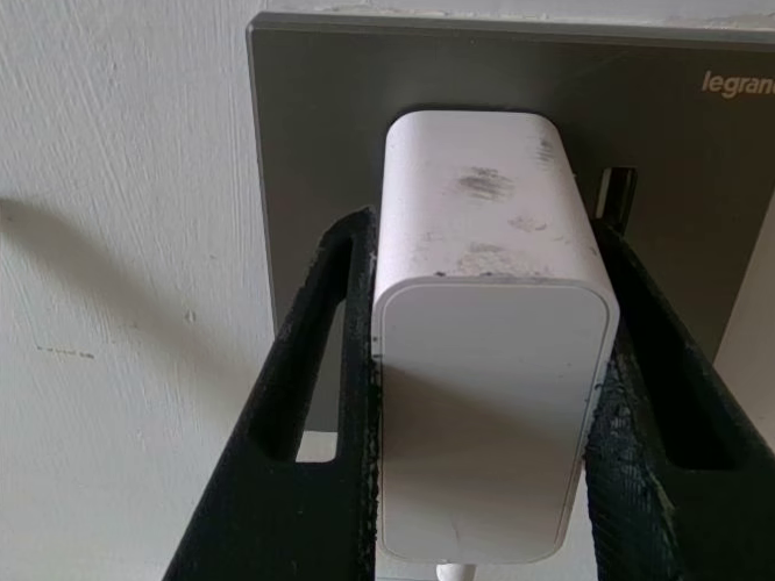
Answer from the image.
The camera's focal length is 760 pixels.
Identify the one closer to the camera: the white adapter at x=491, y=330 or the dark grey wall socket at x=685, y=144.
The white adapter.
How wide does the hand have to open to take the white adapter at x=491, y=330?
30 millimetres.
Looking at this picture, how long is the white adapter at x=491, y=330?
72 millimetres.
